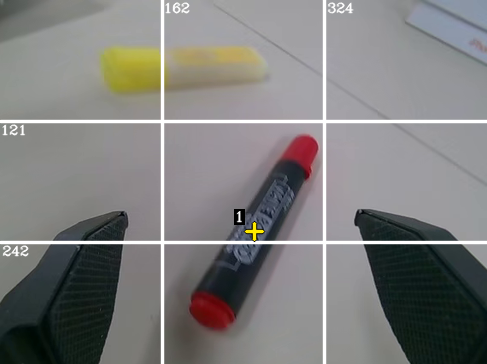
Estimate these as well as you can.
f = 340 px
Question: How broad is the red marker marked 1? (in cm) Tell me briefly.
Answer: Roughly 2 cm.

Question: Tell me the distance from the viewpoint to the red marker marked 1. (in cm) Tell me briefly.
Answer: Roughly 14 cm.

